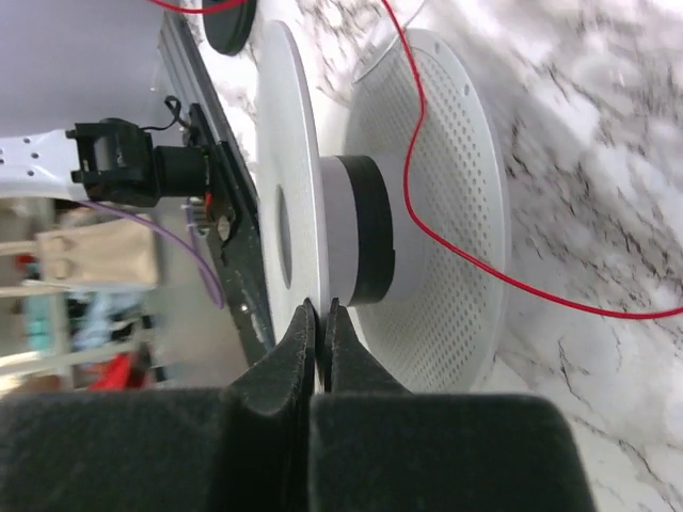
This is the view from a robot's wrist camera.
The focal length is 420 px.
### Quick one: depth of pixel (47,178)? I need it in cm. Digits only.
41.3

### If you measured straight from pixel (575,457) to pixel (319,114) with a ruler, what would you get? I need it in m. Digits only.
0.343

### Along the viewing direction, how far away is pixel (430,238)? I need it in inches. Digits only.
7.9

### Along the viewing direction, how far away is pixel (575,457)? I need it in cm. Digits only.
3.2

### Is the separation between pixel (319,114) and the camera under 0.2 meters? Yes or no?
No

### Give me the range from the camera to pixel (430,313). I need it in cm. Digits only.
20.5

